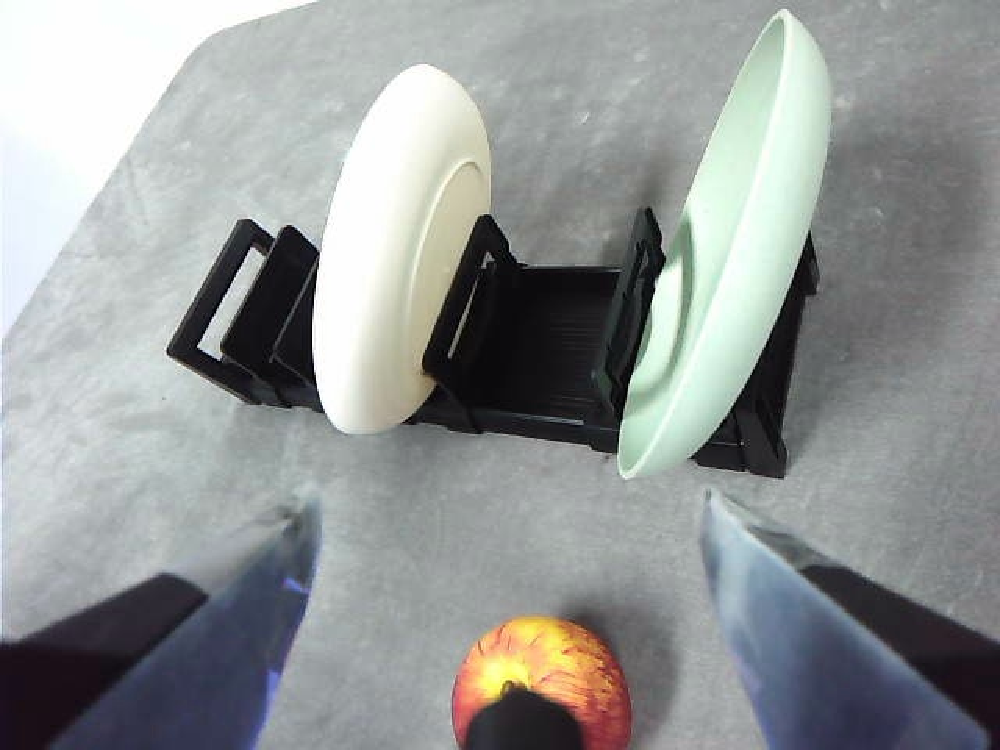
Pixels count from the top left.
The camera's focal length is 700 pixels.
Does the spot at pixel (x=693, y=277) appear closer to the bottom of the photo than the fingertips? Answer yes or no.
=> No.
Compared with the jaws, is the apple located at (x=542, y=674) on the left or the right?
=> My answer: right.
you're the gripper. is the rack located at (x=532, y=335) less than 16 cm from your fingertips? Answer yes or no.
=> No
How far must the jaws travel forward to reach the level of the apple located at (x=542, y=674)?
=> About 4.1 in along the axis.
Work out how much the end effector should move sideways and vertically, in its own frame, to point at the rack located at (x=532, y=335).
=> You'd move 0.5 in right and 2.6 in down.
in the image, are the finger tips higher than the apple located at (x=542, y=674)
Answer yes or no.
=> Yes.
